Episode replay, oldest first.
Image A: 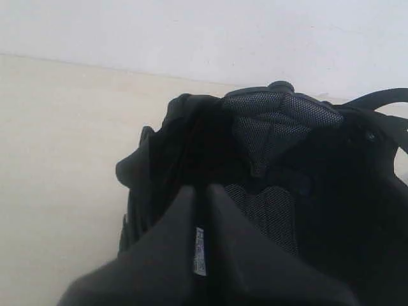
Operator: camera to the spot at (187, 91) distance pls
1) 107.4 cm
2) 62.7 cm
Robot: 2
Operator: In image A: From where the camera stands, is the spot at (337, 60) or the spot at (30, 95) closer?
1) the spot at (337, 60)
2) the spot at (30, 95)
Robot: 2
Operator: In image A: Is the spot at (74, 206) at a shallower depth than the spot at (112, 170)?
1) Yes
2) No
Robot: 1
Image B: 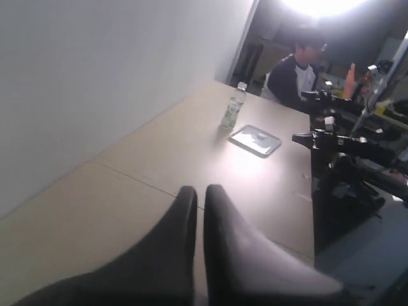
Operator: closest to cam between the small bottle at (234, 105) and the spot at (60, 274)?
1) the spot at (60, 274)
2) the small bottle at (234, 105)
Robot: 1
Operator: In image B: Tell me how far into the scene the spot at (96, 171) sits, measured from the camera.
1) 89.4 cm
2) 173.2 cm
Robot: 1
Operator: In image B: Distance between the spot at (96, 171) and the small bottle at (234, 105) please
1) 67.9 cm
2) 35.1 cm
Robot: 1
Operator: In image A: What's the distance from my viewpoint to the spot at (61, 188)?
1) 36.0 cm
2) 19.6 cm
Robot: 1
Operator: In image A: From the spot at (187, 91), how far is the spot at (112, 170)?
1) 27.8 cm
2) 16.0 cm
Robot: 1
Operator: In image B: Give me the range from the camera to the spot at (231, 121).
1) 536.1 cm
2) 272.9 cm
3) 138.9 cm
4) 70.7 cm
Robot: 3
